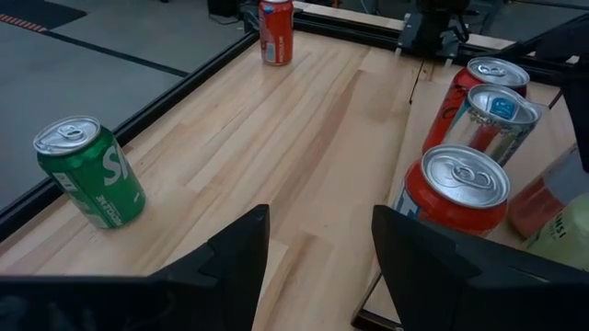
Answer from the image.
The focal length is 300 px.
> Which half of the photo should I crop off to keep the orange can near [453, 194], left or right?
Left.
> Splitting the picture with one vertical line so the silver-topped can near [498, 116] and the green can near [80, 156] land on different sides, which side gets the silver-topped can near [498, 116]: left or right?
Right.
> Sweeping across the image from its left edge, which of the red can near [277, 24] or the green can near [80, 156] would the gripper draw level with first?
The green can.
> Would the test x > width / 2 evaluate to true for the orange can near [453, 194]?
Yes.
> Would shifting the red can near [277, 24] a little to the right in the picture bring it closer to the silver-topped can near [498, 116] there?
Yes.
